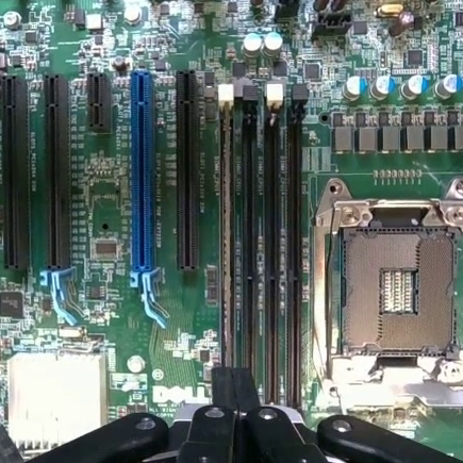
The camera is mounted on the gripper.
Question: To set a cup down right next to the bare metal CPU socket, which side of the image should it go on, left or right?
Answer: Right

Question: Which way should the camera pan to push the bare metal CPU socket out of the frame as quickly as possible: left or right?
Answer: Left

